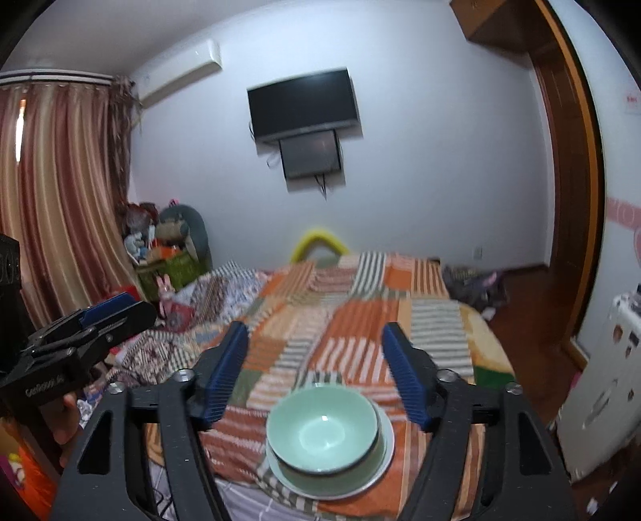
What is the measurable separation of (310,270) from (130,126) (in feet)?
7.48

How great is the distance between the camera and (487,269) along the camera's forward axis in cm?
168.0

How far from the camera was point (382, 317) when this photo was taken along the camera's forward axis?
0.57 metres

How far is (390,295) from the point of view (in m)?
0.70

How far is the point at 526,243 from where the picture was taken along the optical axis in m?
1.54

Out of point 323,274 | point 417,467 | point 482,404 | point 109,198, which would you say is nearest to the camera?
point 482,404

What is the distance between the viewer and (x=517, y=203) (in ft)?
4.73

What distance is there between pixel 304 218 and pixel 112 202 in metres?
1.68

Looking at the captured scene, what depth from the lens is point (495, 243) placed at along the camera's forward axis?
1594mm

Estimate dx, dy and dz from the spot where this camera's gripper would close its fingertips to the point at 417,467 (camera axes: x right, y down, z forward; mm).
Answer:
(142, 240, 106)

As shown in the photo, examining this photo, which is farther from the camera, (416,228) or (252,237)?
(252,237)

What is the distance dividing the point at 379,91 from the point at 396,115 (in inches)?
8.17

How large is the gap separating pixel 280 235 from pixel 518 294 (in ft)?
6.30

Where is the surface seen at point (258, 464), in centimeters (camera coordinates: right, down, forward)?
(-8.6, 30.3, 28.3)

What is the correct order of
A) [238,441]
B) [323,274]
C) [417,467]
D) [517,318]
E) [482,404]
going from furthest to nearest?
[517,318]
[323,274]
[238,441]
[417,467]
[482,404]

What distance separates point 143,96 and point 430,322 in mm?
2568

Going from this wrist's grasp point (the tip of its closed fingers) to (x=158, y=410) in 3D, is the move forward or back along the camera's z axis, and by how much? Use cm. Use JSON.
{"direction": "back", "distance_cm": 7.0}

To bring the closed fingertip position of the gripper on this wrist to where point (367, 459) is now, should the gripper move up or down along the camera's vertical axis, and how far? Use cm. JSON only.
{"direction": "down", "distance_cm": 20.8}

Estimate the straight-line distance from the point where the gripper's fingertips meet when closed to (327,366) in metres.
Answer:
0.35

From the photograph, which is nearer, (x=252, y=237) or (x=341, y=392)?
(x=341, y=392)

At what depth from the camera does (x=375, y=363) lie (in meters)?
0.45

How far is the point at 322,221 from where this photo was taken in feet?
5.70

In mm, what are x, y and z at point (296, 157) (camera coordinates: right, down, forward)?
(-115, -722, 1531)

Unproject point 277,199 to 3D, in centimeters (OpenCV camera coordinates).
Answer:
(-26.0, -48.0, 172.5)

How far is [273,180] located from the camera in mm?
1681

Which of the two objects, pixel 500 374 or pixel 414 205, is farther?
pixel 414 205

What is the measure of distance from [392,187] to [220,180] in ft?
4.17
